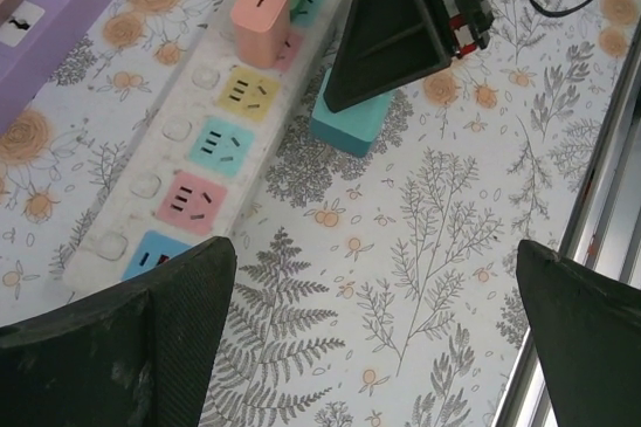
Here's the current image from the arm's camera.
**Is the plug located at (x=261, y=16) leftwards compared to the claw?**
yes

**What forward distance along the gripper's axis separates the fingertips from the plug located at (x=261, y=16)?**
around 0.184 meters

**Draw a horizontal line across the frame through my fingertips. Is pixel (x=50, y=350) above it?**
no

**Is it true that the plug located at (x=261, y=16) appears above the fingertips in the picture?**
yes

